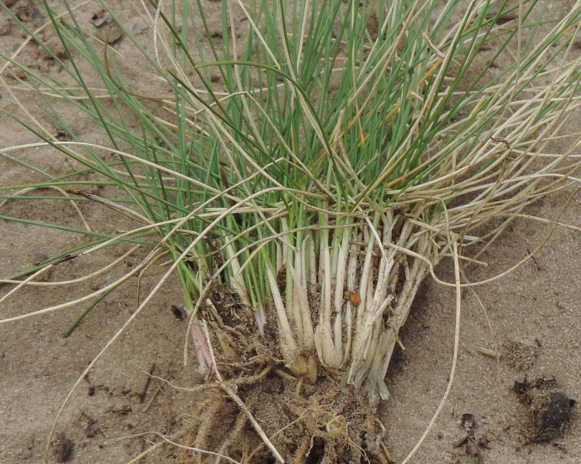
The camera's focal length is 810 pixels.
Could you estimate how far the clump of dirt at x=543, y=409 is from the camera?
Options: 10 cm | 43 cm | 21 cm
21 cm
